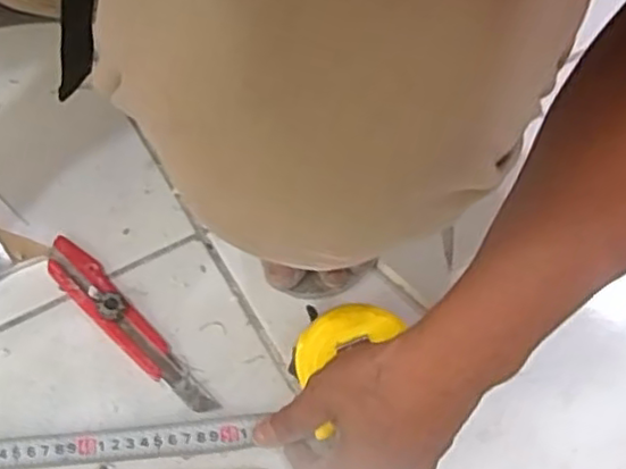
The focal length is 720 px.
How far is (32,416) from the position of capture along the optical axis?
1.554 feet

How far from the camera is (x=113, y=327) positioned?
0.507m

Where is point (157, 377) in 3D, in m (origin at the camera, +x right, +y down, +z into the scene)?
(-0.112, 0.103, 0.499)

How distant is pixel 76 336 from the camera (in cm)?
50.7

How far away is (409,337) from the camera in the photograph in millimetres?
425

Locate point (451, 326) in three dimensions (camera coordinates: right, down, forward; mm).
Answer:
(69, 51, 417)

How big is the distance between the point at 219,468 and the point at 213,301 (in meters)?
0.125

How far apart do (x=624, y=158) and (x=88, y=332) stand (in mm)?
342

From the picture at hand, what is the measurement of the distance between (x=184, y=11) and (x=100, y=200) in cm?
38.5

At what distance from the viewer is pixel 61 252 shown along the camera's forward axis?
1.715 ft

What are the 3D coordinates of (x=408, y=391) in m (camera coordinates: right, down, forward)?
(0.048, 0.088, 0.419)

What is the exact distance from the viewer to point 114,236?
549 mm

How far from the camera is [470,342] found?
0.413 meters

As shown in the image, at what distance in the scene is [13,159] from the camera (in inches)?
21.91

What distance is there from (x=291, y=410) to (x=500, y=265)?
0.495 ft

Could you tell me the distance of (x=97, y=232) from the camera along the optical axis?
0.548m

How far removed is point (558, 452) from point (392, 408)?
0.181 m
